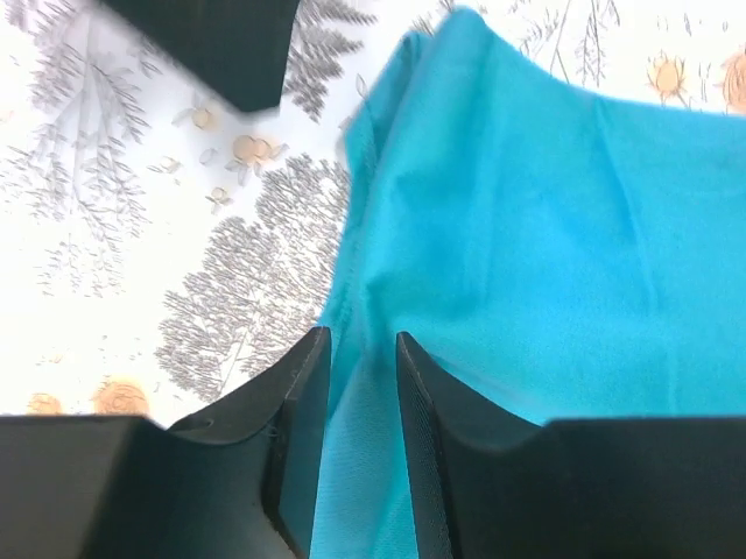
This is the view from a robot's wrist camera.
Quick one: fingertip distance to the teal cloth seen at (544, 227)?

About 88 mm.

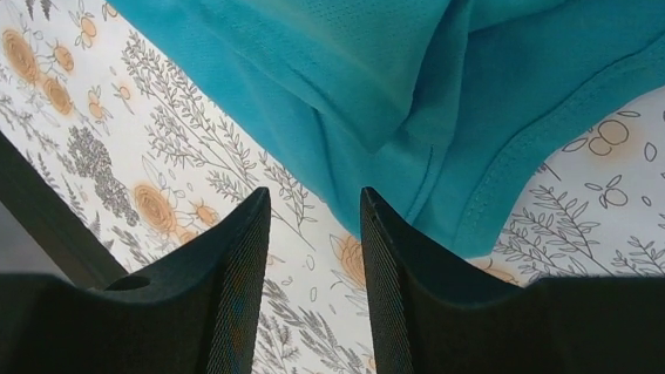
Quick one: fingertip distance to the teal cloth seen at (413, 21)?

About 62 mm.

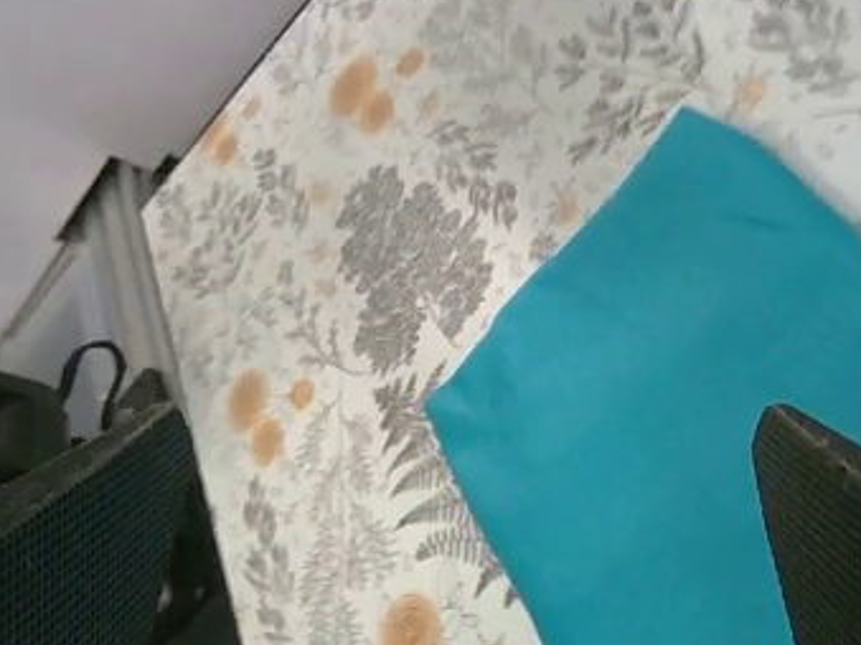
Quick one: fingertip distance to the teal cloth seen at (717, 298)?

About 277 mm.

